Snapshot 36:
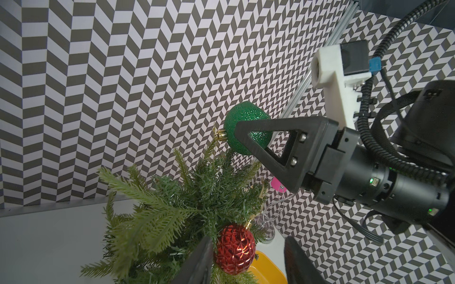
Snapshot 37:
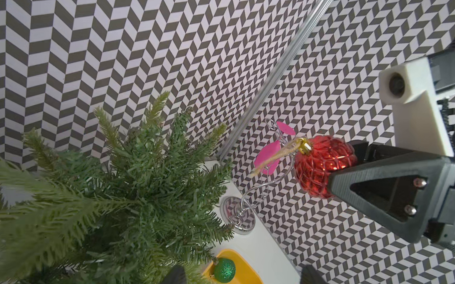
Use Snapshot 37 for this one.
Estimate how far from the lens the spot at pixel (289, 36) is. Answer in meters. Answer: 0.705
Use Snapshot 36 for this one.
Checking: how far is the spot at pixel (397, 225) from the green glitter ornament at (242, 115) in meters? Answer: 0.189
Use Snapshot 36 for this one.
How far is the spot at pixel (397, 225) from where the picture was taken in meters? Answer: 0.161
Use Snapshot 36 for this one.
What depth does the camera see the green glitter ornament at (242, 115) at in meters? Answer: 0.166
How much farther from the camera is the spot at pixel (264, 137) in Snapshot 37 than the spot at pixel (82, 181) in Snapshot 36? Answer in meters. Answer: 0.407
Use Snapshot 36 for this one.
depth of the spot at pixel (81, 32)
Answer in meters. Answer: 0.274
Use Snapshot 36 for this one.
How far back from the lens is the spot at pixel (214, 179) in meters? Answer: 0.208
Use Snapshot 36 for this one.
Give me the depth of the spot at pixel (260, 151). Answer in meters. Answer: 0.148
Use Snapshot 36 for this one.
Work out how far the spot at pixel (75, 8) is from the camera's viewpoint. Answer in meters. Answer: 0.257
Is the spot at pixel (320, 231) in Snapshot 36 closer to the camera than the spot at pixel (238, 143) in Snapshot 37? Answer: Yes.
